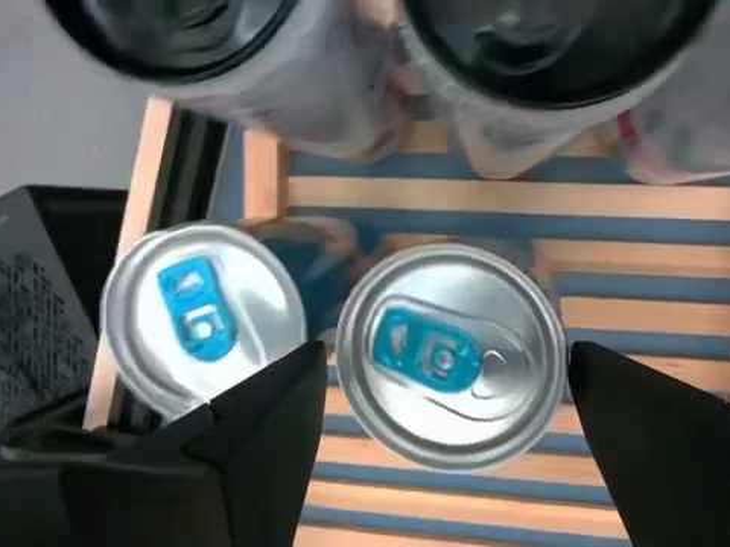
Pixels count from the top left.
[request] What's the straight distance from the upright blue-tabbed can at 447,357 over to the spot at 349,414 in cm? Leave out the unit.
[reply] 17.6
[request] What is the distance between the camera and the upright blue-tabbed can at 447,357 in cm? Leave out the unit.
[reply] 11.3
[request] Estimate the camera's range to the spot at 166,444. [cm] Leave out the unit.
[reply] 6.4
